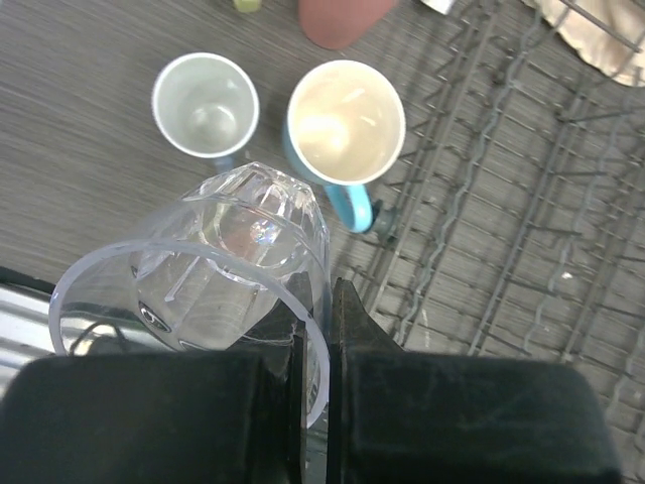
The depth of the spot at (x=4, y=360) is 32.8 centimetres.
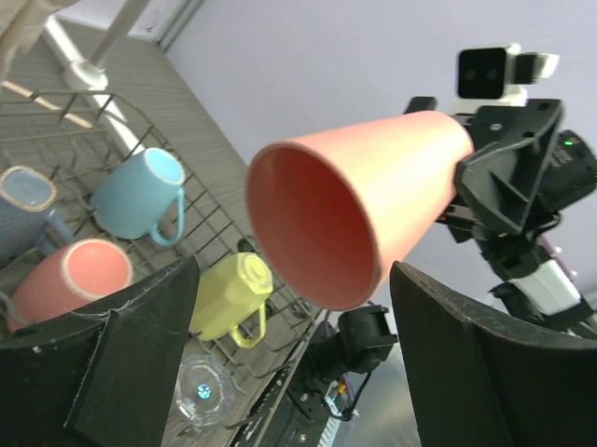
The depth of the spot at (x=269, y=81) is 82.1 centimetres.
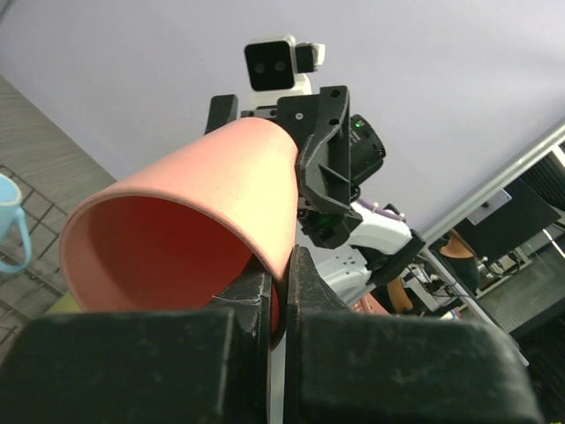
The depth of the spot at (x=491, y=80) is 71.6 centimetres.
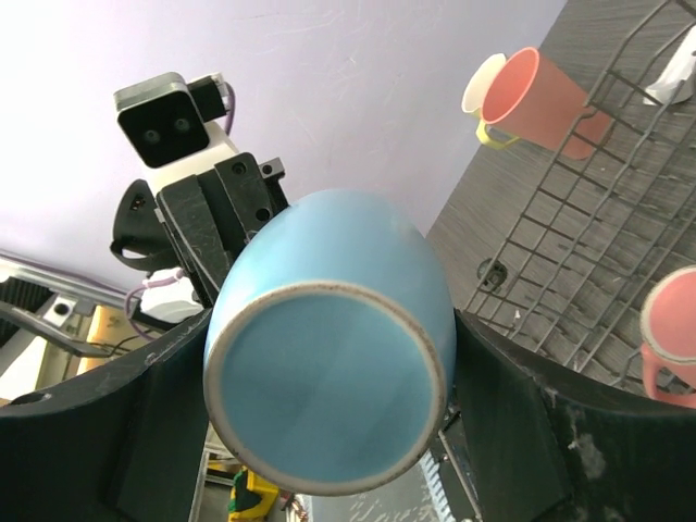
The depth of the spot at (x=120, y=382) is 8.2 centimetres.
